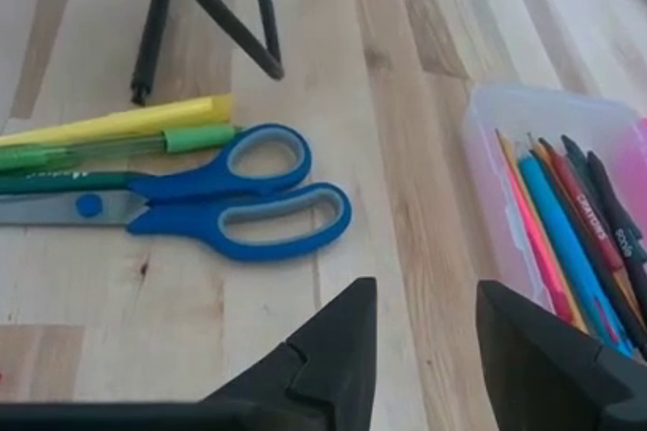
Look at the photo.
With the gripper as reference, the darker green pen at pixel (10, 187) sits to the left.
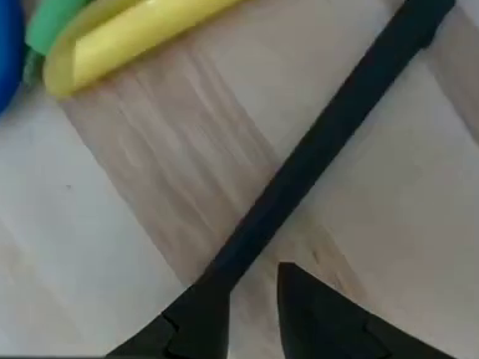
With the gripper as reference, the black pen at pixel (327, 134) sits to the right.
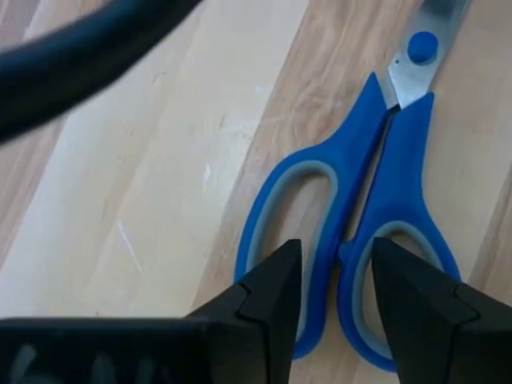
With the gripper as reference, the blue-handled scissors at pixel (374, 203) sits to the right.
